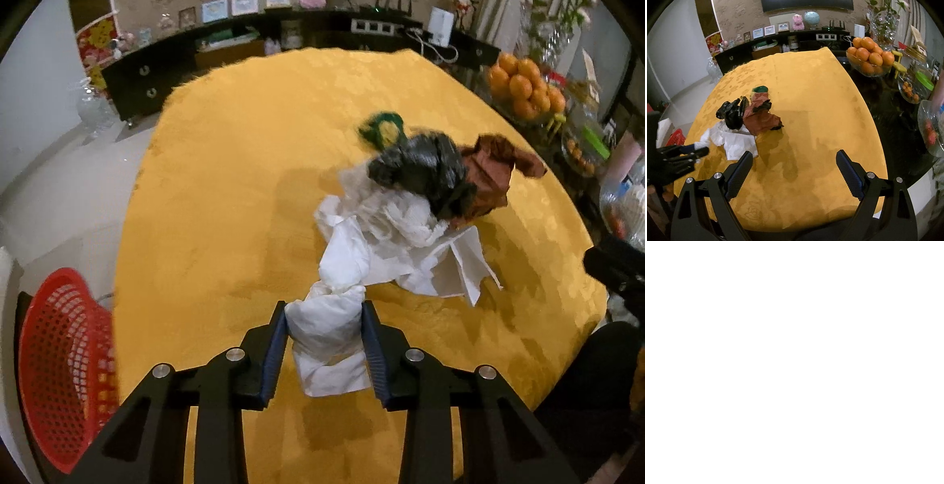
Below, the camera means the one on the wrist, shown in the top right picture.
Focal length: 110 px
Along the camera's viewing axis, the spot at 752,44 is 106.6 centimetres out.
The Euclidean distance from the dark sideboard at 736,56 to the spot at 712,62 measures 67.6 centimetres.
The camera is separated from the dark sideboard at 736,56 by 111.2 centimetres.
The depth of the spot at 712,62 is 132.7 centimetres.
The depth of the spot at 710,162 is 19.2 centimetres.
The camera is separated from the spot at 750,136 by 21.1 centimetres.
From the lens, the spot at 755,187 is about 15.9 centimetres away.
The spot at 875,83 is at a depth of 30.5 centimetres.
